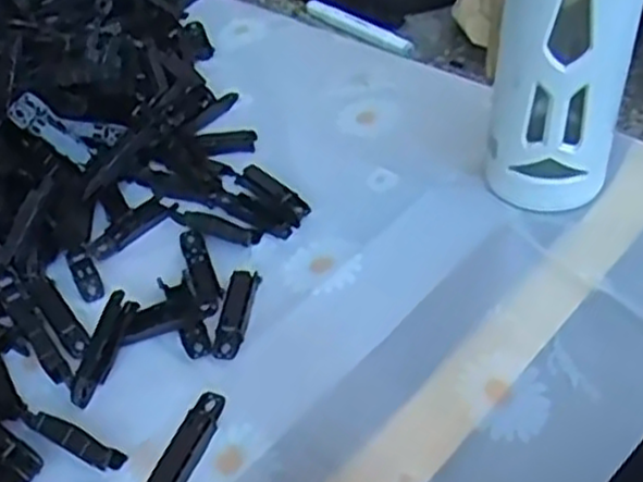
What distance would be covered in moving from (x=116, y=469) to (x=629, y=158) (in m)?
0.37

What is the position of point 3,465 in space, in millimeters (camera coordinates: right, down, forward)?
(-157, 111, 383)

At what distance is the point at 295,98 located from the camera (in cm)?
61.3

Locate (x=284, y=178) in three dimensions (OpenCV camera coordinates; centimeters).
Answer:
(-2.5, -4.1, 53.1)

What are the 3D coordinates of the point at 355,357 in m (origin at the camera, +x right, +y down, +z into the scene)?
(0.017, 0.061, 0.422)

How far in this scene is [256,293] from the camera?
1.535 ft

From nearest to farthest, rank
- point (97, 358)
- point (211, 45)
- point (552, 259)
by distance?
point (97, 358), point (552, 259), point (211, 45)

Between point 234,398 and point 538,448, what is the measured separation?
15.3cm

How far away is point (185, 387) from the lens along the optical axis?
16.55 inches

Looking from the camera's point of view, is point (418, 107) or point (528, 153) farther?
point (418, 107)

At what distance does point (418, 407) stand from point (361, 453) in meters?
0.04

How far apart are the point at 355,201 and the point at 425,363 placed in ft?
0.44

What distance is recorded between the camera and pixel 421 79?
2.058 ft

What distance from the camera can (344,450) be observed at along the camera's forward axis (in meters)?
0.38

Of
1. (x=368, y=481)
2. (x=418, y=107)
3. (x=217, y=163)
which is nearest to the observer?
(x=368, y=481)

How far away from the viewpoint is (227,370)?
0.42 meters

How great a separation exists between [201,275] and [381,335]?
119mm

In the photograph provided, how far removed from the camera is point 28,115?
1.709 ft

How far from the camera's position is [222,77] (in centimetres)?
63.4

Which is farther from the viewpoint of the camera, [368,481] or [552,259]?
[552,259]

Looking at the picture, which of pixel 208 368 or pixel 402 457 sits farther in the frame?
pixel 208 368

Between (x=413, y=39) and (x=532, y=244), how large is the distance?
41.5 centimetres

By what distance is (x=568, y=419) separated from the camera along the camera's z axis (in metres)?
0.41
